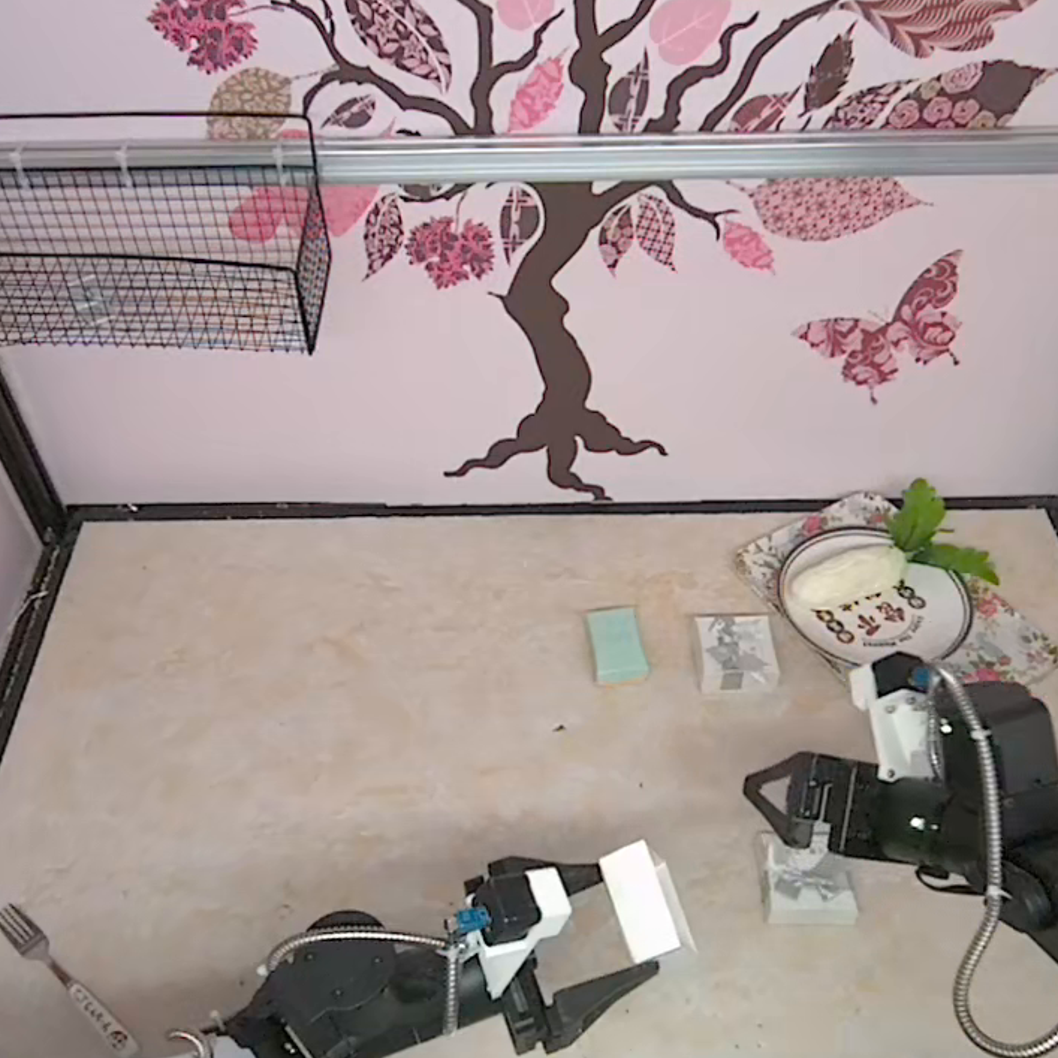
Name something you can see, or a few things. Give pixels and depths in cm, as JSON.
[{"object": "clear plastic ring bag", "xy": [737, 654], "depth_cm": 105.6}, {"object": "mint green box lid", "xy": [617, 651], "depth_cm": 107.4}, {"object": "black wire basket", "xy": [133, 232], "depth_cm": 96.9}, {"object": "silver metal fork", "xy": [26, 934], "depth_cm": 91.2}, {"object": "white toy radish", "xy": [916, 530], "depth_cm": 116.1}]
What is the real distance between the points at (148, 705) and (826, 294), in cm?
78.8
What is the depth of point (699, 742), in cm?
104.6
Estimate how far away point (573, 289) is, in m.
1.076
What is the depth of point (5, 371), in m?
1.112
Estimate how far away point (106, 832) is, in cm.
98.1
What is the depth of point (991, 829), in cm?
62.4
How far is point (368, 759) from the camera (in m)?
1.029
